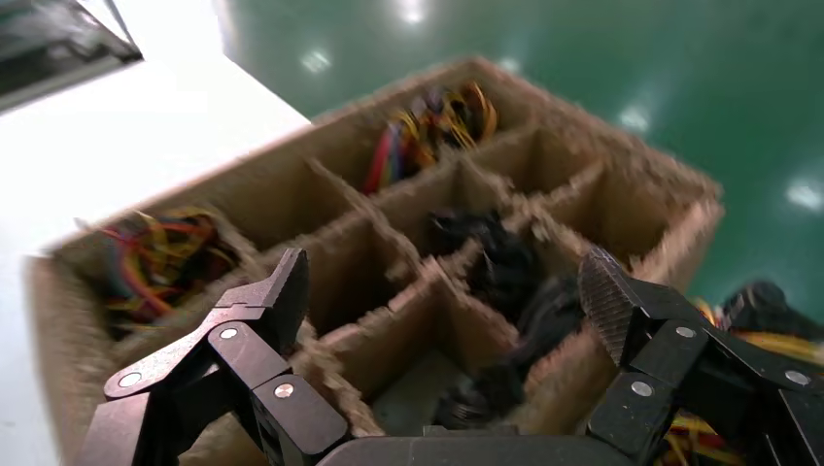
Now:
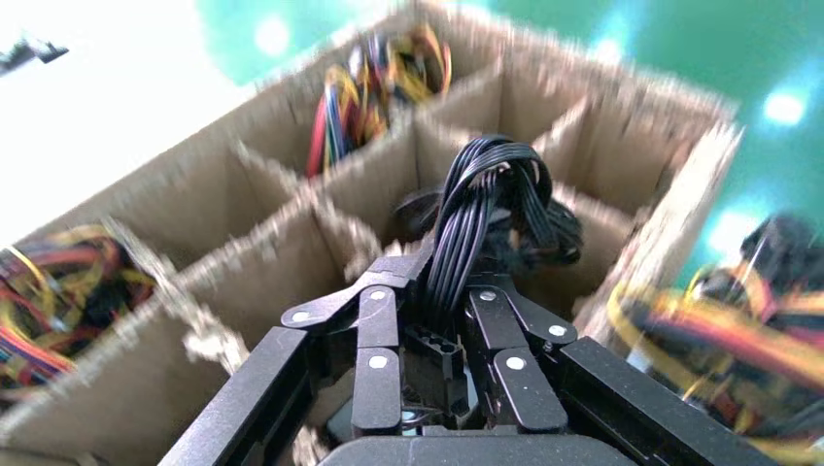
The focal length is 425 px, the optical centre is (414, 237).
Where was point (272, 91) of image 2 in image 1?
[346, 121]
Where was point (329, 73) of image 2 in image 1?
[395, 112]
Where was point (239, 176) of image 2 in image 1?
[308, 185]
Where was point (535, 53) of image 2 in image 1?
[565, 119]
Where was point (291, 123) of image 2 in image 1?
[356, 148]
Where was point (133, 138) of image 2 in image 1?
[212, 140]
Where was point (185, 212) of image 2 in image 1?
[261, 207]
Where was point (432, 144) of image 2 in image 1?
[472, 180]
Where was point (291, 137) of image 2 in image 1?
[354, 159]
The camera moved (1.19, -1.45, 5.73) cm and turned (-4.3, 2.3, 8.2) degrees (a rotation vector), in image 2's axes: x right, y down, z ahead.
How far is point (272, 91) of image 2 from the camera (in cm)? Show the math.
In image 1: (346, 121)
Lens distortion: small
Corrected for the turn = (346, 121) rotated by (4.3, -2.3, -8.2) degrees = (308, 98)
Disparity in x = 308 - 272 = 36 px
Pixels from centre = 308 - 414 = -106 px
Depth = (focal length × move right - pixels from centre × move ahead) / disparity = (425 × 1.19 - (-106) × 5.73) / 36 = (505.75 - (-607.38)) / 36 = 1113.13 / 36 = 30.9 cm
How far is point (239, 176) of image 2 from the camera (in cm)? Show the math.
In image 1: (308, 185)
Lens distortion: small
Corrected for the turn = (308, 185) rotated by (4.3, -2.3, -8.2) degrees = (280, 169)
Disparity in x = 280 - 239 = 41 px
Pixels from centre = 280 - 414 = -134 px
Depth = (focal length × move right - pixels from centre × move ahead) / disparity = (425 × 1.19 - (-134) × 5.73) / 41 = (505.75 - (-767.82)) / 41 = 1273.57 / 41 = 31.1 cm
